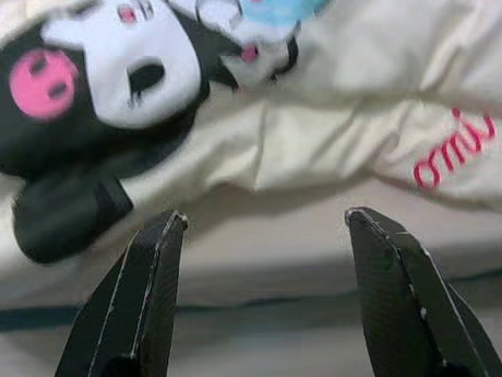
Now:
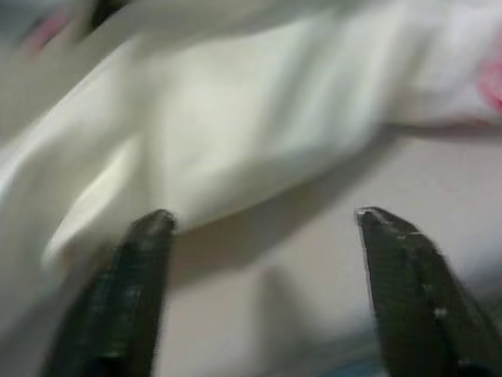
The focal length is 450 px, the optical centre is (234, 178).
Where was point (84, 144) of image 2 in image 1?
[238, 146]
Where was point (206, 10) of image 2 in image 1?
[299, 101]
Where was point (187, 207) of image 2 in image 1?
[267, 182]
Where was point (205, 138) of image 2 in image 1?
[283, 155]
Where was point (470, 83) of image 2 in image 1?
[407, 161]
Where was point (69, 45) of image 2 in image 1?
[241, 102]
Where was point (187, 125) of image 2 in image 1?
[277, 147]
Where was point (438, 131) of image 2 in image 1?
[386, 178]
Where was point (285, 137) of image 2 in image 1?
[315, 163]
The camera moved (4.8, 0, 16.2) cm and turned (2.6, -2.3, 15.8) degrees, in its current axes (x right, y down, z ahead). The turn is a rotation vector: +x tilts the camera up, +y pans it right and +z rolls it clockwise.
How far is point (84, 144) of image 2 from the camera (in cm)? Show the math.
Same point in image 1: (238, 146)
Lens distortion: small
Corrected for the turn = (238, 146) rotated by (-2.6, 2.3, -15.8) degrees = (250, 164)
Parallax in x = 250 − 84 = 166 px
Pixels from centre = 250 − 234 = 16 px
Depth = (focal length × move right − pixels from centre × move ahead) ÷ parallax = (450 × 4.8 − 16 × 16.2) ÷ 166 = (2160 − 259.2) ÷ 166 = 1900.8 ÷ 166 = 11.5 cm
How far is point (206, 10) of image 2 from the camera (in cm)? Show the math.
Same point in image 1: (299, 101)
Lens distortion: small
Corrected for the turn = (299, 101) rotated by (-2.6, 2.3, -15.8) degrees = (296, 104)
Parallax in y = 104 − 10 = 94 px
Pixels from centre = 104 − 178 = -74 px
Depth = (focal length × move down − pixels from centre × move ahead) ÷ parallax = (450 × 0 − (-74) × 16.2) ÷ 94 = (0 − (-1198.8)) ÷ 94 = 1198.8 ÷ 94 = 12.8 cm
